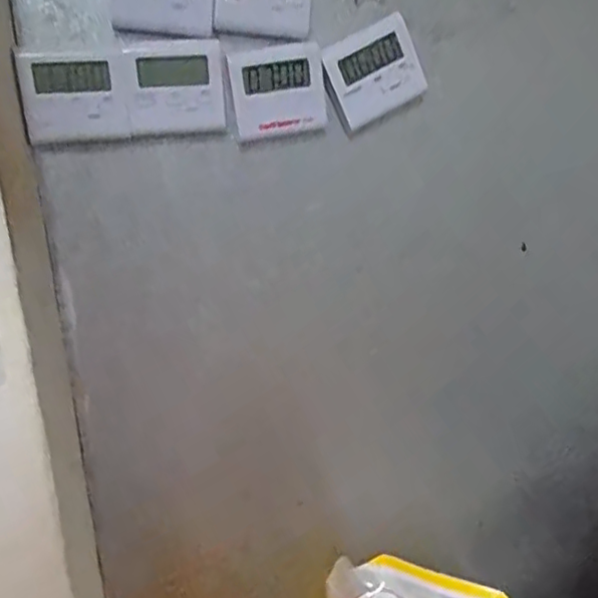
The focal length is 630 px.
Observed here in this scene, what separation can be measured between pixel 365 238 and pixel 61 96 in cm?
22.6

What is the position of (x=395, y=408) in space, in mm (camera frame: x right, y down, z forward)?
(85, 97, 550)

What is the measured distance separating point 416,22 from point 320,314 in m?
0.214

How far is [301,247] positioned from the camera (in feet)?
1.461

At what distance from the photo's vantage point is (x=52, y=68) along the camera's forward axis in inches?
13.79

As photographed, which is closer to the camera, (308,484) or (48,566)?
(48,566)

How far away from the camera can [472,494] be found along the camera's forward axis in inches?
22.67

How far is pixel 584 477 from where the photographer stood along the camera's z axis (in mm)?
569

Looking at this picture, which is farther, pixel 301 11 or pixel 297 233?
pixel 297 233

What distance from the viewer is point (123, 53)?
35.7cm

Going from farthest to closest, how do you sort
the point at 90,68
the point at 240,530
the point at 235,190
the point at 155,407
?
the point at 240,530, the point at 155,407, the point at 235,190, the point at 90,68

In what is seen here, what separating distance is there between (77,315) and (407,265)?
248mm

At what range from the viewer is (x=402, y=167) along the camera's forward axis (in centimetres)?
44.4

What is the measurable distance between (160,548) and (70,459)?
0.117 metres

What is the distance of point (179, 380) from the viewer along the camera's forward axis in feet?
1.496

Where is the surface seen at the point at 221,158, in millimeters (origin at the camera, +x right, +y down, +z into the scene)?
(-49, -89, 397)

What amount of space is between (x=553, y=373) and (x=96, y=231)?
411mm

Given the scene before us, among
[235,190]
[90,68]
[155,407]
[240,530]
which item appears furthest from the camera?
[240,530]

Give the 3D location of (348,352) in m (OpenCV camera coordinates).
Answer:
(0.041, 0.044, 0.513)

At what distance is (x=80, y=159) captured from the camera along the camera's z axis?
0.373 meters

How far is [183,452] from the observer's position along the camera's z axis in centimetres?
49.1

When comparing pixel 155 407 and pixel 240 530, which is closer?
pixel 155 407

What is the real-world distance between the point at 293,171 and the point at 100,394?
20.3 cm
